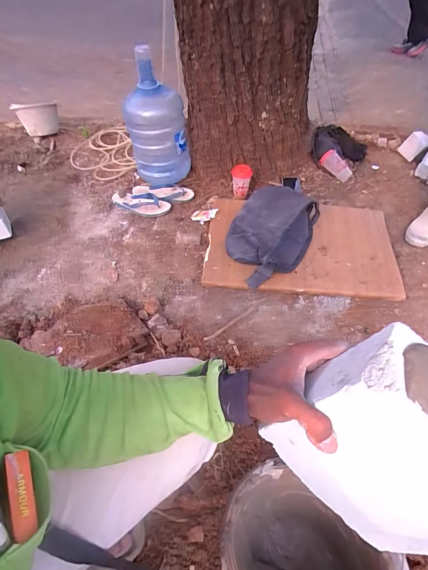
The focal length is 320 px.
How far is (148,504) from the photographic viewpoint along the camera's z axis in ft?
1.29

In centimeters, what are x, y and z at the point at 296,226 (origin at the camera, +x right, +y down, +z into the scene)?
(30.8, -21.6, 120.3)

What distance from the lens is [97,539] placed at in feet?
1.23

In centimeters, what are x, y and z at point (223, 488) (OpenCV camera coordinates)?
(1.9, 42.0, 66.6)

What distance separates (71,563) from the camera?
0.37 meters

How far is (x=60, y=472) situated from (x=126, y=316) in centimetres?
74.6

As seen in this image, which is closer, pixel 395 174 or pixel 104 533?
pixel 104 533

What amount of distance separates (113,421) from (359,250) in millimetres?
1130

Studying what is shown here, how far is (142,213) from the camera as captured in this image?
1.43 metres

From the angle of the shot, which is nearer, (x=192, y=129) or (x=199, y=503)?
(x=199, y=503)

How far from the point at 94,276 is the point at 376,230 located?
1124 millimetres

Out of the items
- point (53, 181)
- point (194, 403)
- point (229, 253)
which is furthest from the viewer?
point (53, 181)

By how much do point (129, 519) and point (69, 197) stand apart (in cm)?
150.4

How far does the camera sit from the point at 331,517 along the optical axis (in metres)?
0.58

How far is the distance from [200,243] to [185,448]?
3.155ft

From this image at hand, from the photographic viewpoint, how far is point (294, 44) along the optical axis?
1126 mm

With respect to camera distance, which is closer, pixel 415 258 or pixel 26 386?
pixel 26 386

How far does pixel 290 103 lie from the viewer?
1.29 metres

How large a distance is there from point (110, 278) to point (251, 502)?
0.91m

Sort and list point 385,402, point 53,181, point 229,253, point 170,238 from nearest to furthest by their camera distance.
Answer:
point 385,402, point 229,253, point 170,238, point 53,181

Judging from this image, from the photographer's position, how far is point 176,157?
1529 millimetres

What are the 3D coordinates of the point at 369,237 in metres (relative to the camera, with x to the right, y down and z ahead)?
(0.613, -0.186, 1.272)

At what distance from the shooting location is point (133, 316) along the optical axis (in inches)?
42.85
